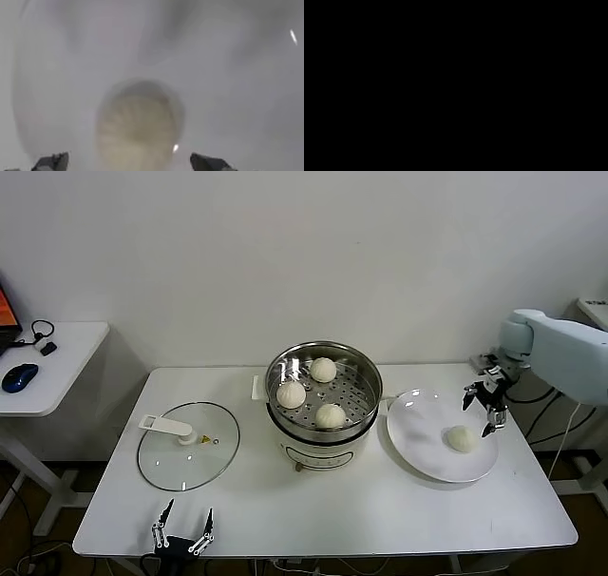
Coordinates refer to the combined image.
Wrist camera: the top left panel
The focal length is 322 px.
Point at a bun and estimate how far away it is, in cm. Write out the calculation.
Pixel: (136, 133)
Opposite edges: (96, 136), (177, 136)
Span in the image = 177 - 96 = 81 px
Real span ≈ 8.3 cm
Depth = focal length · real span / span in the image = 322 · 8.3 / 81 = 33.0 cm
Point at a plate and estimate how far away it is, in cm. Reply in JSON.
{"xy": [229, 49], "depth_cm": 32.1}
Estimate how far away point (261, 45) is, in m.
0.318
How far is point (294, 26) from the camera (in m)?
0.309
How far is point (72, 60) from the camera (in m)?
0.324
